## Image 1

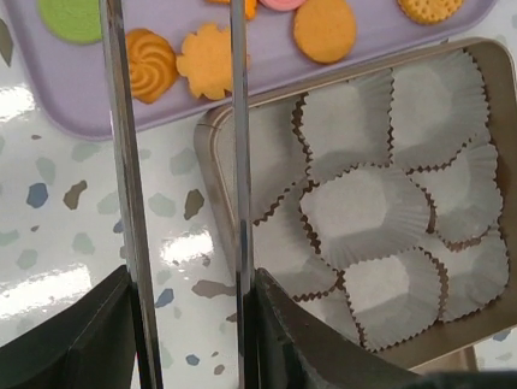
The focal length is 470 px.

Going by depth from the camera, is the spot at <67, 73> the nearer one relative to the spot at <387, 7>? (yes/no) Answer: yes
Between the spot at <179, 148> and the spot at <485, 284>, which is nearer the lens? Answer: The nearer one is the spot at <179, 148>.
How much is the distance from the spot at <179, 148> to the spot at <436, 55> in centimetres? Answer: About 17.5 cm apart.
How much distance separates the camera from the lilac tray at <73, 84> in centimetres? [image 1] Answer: The depth is 26.6 cm.
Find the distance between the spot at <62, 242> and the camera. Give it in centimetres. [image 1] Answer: 28.1 cm, roughly.
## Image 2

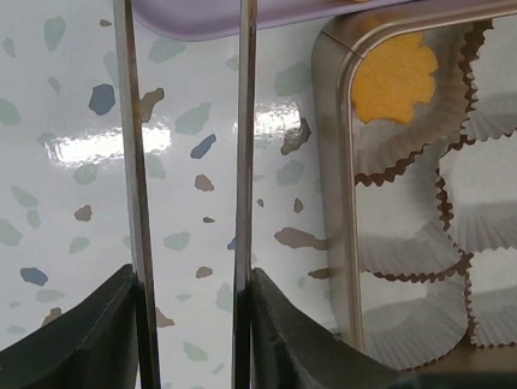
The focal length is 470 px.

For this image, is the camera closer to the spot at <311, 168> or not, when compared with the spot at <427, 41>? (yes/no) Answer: no
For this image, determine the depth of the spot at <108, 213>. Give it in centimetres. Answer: 24.6 cm or so.
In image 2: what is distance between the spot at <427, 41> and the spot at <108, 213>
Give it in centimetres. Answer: roughly 17.4 cm
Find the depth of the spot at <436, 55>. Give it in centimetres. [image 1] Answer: I'd say 31.0 cm.
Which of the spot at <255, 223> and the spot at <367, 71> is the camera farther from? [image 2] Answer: The spot at <255, 223> is the farther one.
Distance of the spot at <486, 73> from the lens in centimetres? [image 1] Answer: It's about 30.0 cm away.
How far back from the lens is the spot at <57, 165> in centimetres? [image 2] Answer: 23.1 cm, roughly.
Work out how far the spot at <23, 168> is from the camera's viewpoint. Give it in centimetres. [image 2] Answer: Maybe 23.0 cm.
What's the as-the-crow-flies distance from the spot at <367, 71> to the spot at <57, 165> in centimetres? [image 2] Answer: 15.6 cm
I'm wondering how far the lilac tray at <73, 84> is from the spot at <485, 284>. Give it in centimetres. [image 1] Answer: It comes to 31.0 cm.
